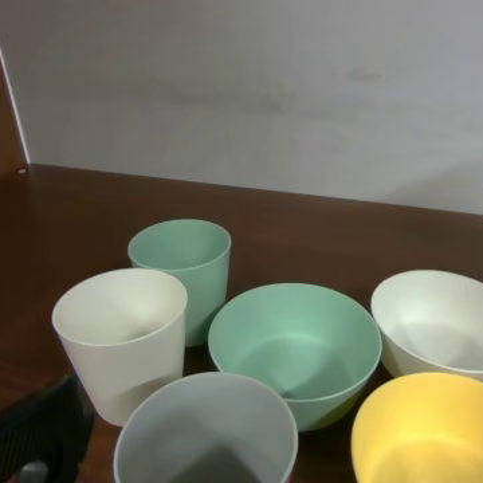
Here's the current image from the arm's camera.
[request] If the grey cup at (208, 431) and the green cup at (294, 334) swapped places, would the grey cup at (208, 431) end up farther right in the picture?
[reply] Yes
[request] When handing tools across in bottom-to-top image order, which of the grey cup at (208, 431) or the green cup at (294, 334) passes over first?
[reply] The grey cup
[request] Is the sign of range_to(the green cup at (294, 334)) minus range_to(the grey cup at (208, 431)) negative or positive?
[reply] Positive
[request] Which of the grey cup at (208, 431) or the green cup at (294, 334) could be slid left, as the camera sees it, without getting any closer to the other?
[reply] The grey cup
